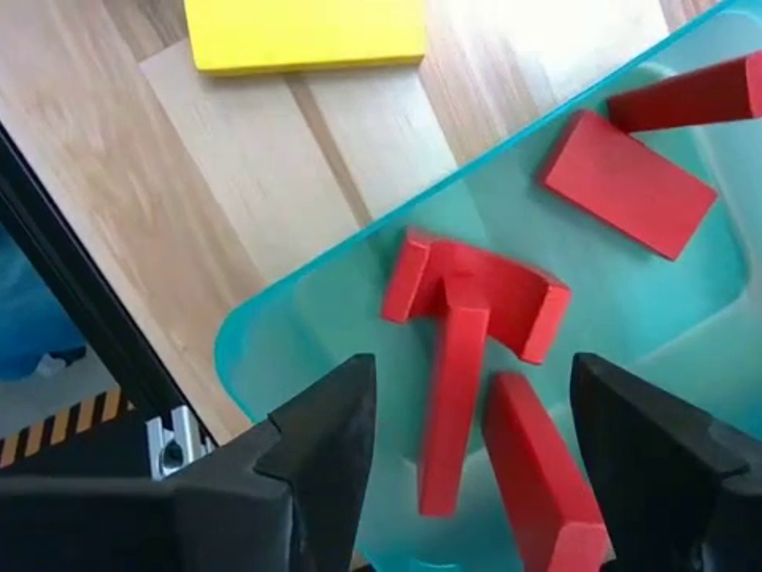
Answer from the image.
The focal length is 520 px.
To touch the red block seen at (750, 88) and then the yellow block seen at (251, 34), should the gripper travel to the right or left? left
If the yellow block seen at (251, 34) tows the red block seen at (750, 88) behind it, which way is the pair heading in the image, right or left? left
